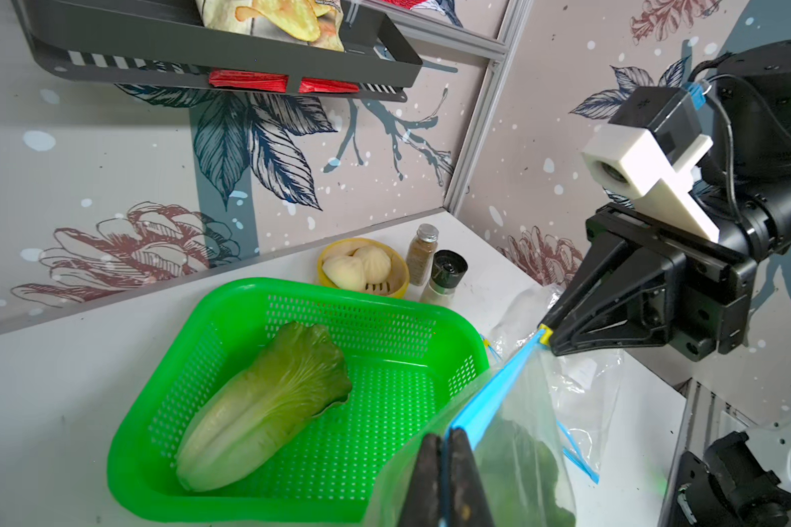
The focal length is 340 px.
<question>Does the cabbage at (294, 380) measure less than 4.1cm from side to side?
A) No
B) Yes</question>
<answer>A) No</answer>
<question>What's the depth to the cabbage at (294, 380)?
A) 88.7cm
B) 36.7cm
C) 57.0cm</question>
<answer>B) 36.7cm</answer>
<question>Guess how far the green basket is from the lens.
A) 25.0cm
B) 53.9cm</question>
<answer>B) 53.9cm</answer>
